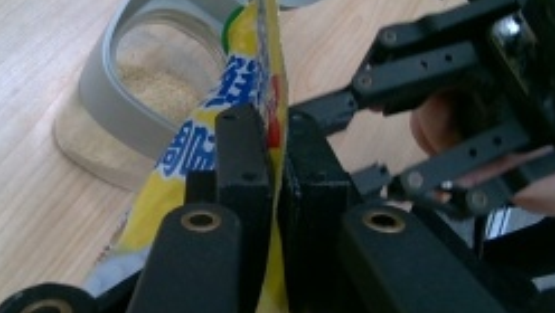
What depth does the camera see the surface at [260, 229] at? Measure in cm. around 8.3 centimeters
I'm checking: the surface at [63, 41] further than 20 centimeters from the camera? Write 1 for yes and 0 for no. 1
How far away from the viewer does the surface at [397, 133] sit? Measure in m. around 0.418 meters
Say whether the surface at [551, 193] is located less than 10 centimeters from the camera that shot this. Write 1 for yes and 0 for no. 0
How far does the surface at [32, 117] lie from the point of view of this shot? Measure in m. around 0.252 meters
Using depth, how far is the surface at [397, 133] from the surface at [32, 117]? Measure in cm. around 28.5 centimeters
